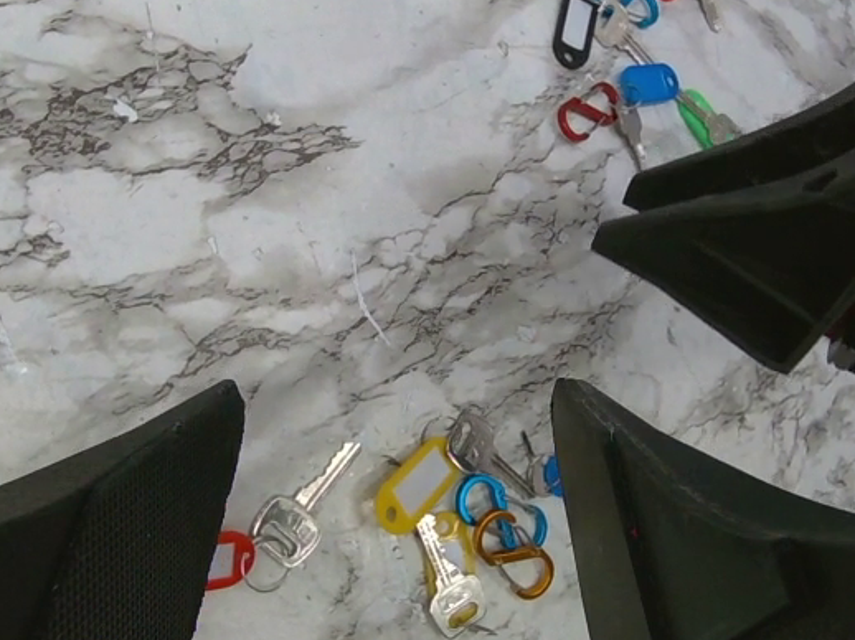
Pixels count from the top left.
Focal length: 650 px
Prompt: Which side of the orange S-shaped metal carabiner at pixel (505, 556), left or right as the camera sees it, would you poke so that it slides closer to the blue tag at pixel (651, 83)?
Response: left

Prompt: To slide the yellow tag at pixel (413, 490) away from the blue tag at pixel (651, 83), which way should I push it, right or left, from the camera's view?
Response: left

